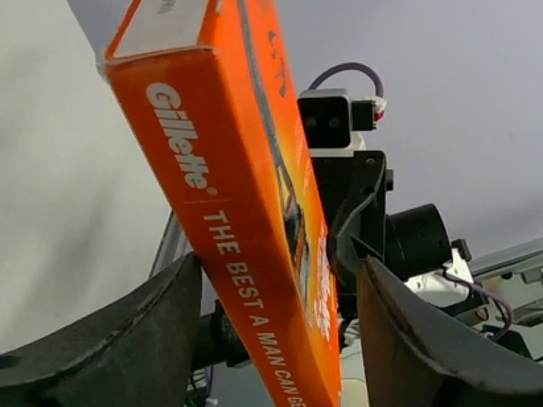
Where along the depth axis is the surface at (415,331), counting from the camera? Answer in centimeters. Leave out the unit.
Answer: 8.8
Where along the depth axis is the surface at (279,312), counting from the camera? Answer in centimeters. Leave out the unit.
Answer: 16.3
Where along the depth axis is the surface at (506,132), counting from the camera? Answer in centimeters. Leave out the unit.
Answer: 82.9
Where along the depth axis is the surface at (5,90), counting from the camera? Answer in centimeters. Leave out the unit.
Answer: 49.5
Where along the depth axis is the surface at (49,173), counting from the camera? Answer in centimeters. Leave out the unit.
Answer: 52.1
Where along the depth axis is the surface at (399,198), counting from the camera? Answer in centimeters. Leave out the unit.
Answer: 88.6
